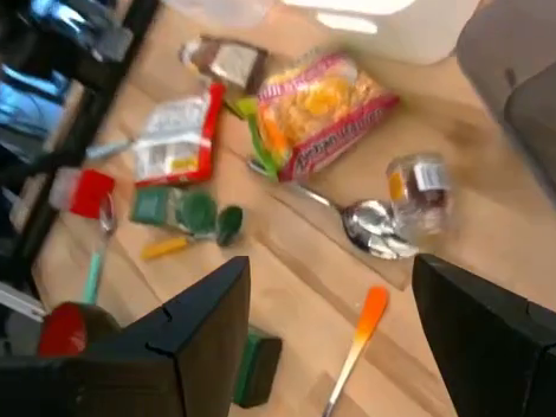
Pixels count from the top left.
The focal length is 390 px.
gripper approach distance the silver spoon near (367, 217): 18.9 centimetres
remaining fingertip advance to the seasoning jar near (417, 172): 15.2 centimetres
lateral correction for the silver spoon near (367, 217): Right
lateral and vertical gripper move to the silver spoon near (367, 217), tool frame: Right 4.0 centimetres / down 5.7 centimetres
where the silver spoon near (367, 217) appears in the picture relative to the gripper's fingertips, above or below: Above
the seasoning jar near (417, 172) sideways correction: Right 6.4 centimetres
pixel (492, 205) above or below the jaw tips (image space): Above
